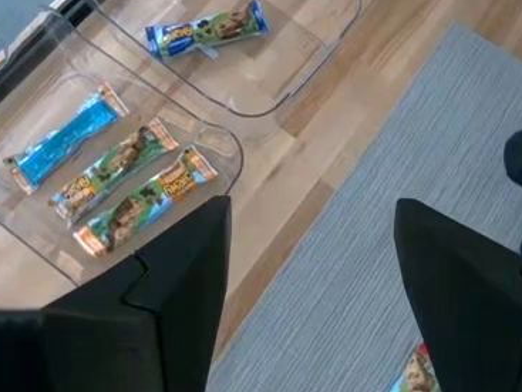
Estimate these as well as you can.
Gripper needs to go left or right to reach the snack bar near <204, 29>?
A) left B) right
A
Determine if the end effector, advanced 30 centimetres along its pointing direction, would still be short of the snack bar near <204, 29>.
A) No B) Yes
B
